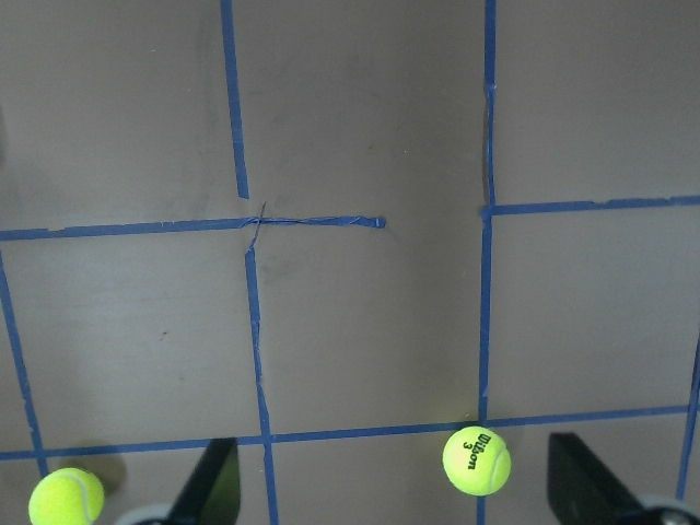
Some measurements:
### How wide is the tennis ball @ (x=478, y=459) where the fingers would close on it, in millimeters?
Roughly 69mm

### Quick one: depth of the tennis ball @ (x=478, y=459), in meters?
Roughly 0.509m

